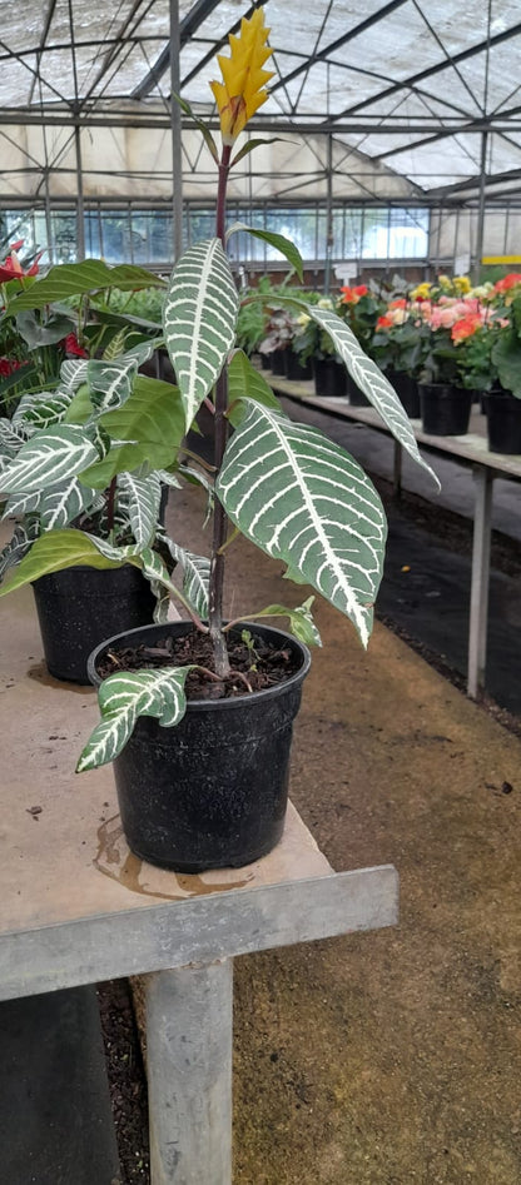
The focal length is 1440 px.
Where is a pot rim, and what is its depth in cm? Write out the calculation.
Location: (212, 703)
Endpoints: (92, 651), (307, 673)
Size in the image = √((307 − 92)² + (673 − 651)²) = 216 px
Physical size ≈ 14.2 cm
Distance = focal length × physical size / size in the image = 1440 × 14.2 / 216 = 94.7 cm
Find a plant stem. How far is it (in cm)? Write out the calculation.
Location: (219, 459)
Endpoints: (219, 677), (227, 144)
Size in the image = √((227 − 219)² + (677 − 144)²) = 533 px
Physical size ≈ 37.5 cm
Distance = focal length × physical size / size in the image = 1440 × 37.5 / 533 = 101.3 cm
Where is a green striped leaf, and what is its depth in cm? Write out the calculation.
Location: (307, 508)
Endpoints: (242, 421), (370, 631)
Size in the image = √((370 − 242)² + (631 − 421)²) = 246 px
Physical size ≈ 14.3 cm
Distance = focal length × physical size / size in the image = 1440 × 14.3 / 246 = 83.7 cm
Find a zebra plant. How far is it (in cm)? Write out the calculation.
Location: (259, 447)
Endpoints: (172, 722), (259, 9)
Size in the image = √((259 − 172)² + (722 − 9)²) = 718 px
Physical size ≈ 42.5 cm
Distance = focal length × physical size / size in the image = 1440 × 42.5 / 718 = 85.2 cm
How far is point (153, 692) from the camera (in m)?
0.90
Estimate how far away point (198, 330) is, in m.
0.81
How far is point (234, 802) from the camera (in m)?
0.96
